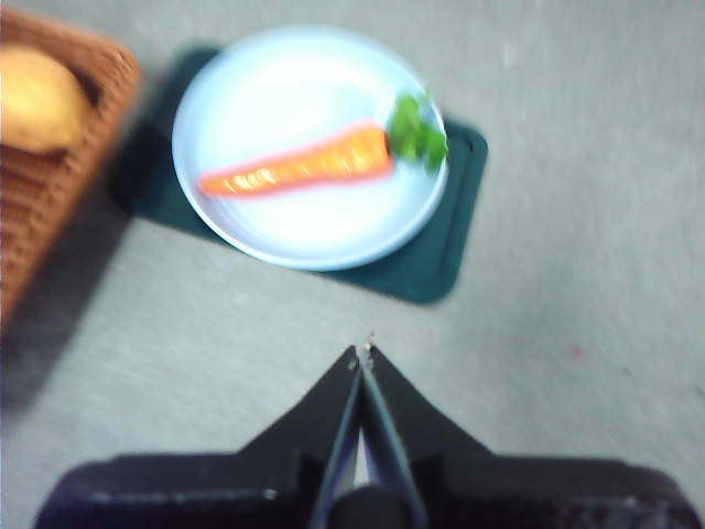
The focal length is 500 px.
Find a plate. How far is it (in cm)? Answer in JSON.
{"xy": [288, 87], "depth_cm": 40.0}
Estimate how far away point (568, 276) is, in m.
0.373
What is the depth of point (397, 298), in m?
0.358
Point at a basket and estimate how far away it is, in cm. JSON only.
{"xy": [40, 181], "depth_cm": 35.3}
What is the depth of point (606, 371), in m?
0.348
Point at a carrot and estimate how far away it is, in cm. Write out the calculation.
Location: (356, 154)
Opposite edges: (200, 186), (387, 145)
Size in pixels = sqrt((387 - 200)^2 + (186 - 145)^2) = 191 px
Actual size: about 13.5 cm
Distance = focal length * actual size / size in pixels = 500 * 13.5 / 191 = 35.3 cm
